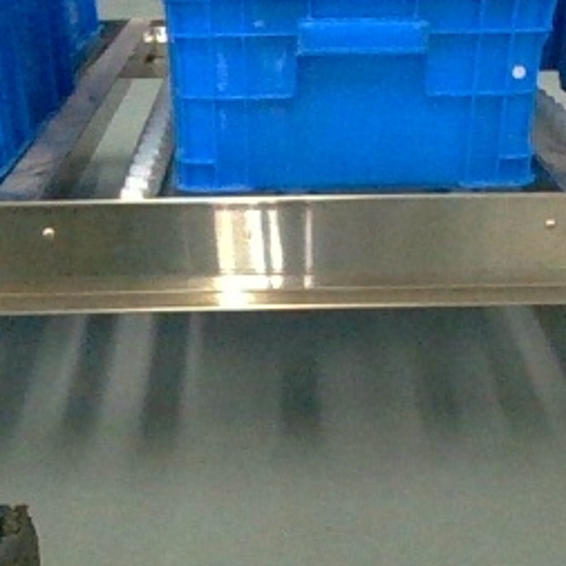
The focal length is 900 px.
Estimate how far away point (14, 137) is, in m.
0.885
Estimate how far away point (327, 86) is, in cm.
74.2
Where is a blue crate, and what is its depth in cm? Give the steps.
Location: (374, 65)
Opposite edges: (172, 71), (534, 64)
Size in the image = sqrt((534 - 172)^2 + (71 - 64)^2) = 362 px
Real size ≈ 29.9 cm
Depth = focal length * real size / size in the image = 900 * 29.9 / 362 = 74.3 cm
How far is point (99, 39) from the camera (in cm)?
144.4
